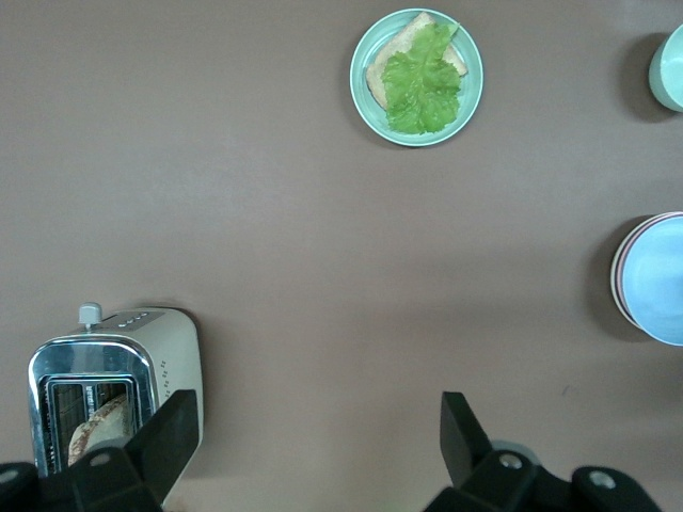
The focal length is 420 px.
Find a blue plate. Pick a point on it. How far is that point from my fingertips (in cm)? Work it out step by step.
Where the fingertips would meet: at (318, 416), depth ≈ 16.4 cm
Blue plate: at (653, 266), depth ≈ 64.7 cm
Ahead = object depth - fingertip depth = 64.7 - 16.4 = 48.3 cm
Right of the fingertips ≈ 49.8 cm
Down from the fingertips ≈ -5.4 cm
Distance = √(ahead² + right² + down²) = √(48.3² + 49.8² + (-5.4)²) = 69.6 cm
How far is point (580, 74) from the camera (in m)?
0.631
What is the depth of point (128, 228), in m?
0.641
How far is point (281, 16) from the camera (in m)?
0.614
